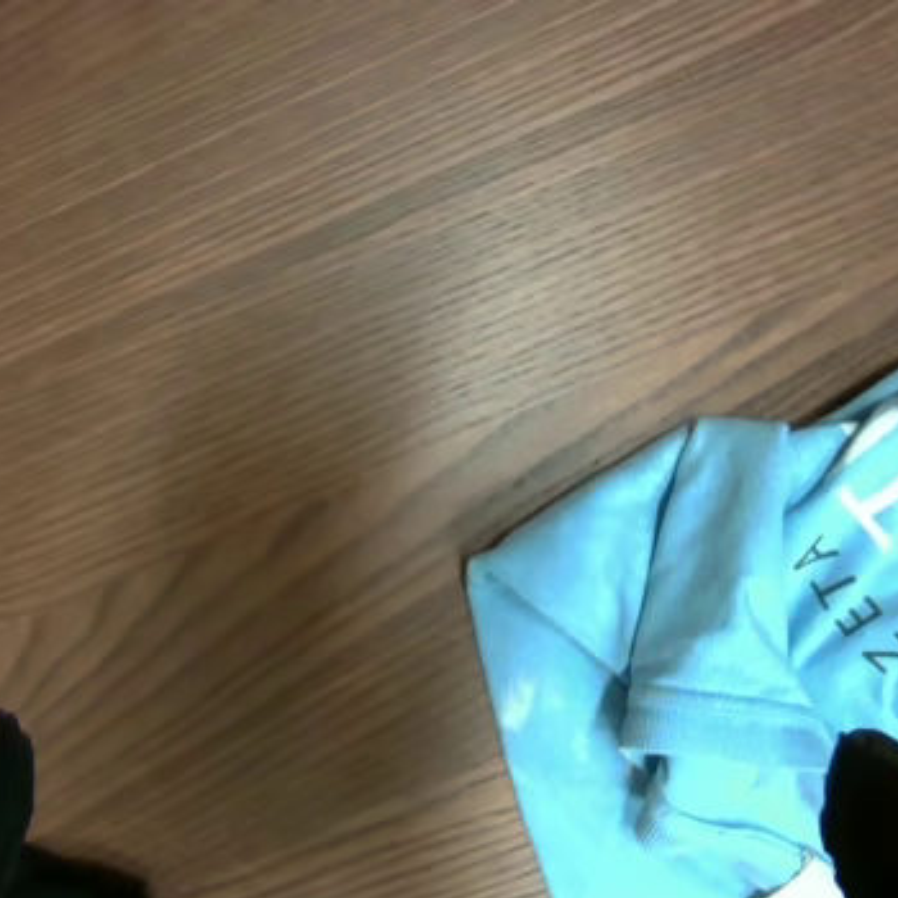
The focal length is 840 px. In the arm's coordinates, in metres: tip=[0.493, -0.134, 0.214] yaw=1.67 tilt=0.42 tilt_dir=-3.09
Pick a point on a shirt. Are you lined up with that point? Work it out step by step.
Shirt: pixel (894, 565)
Spot straight below the gripper: (421, 530)
Offset right in the picture ≈ 0.171 m
Offset up in the picture ≈ -0.011 m
Picture right, in the arm's axes = (cos(yaw), sin(yaw)) = (cos(1.67), sin(1.67)) = (-0.099, 0.995)
Picture up, in the arm's axes = (-sin(yaw), cos(yaw)) = (-0.995, -0.099)
Move = offset right × picture right + offset up × picture up = 0.171 × (-0.099, 0.995) + (-0.011) × (-0.995, -0.099) = (-0.006, 0.171) m
New position = tip + move = (0.493, -0.134) + (-0.006, 0.171) = (0.487, 0.037) m
Distance to move = √((-0.006)² + 0.171²) = 0.171 m
Lined up (within 0.02 m)? 0.171 ≥ 0.02, so no
